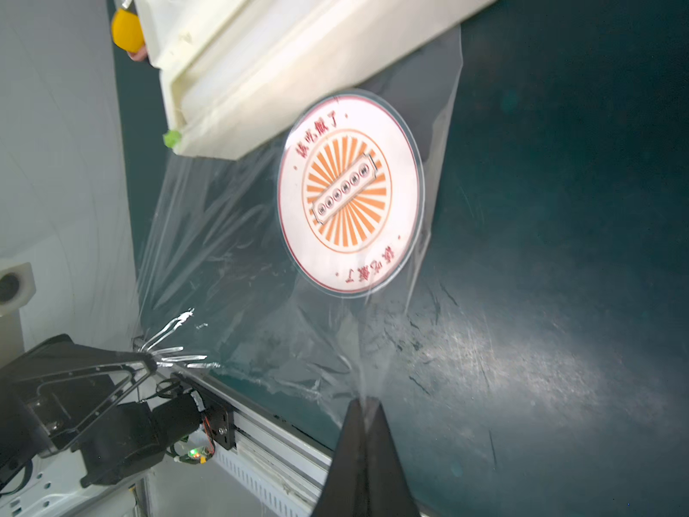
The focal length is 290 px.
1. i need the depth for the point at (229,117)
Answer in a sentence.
The point at (229,117) sits 273 millimeters from the camera.
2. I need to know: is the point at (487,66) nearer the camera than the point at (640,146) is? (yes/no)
No
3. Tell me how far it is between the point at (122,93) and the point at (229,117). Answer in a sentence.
distance from the point at (122,93) to the point at (229,117) is roughly 509 millimeters
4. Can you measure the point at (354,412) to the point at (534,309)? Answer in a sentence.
The point at (354,412) and the point at (534,309) sit about 175 millimeters from each other.
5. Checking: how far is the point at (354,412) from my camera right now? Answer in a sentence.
Relative to the camera, the point at (354,412) sits at a depth of 86 millimeters.
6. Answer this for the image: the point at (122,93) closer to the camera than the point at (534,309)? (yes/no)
No
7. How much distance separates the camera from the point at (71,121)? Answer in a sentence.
In camera coordinates, the point at (71,121) has a depth of 572 millimeters.
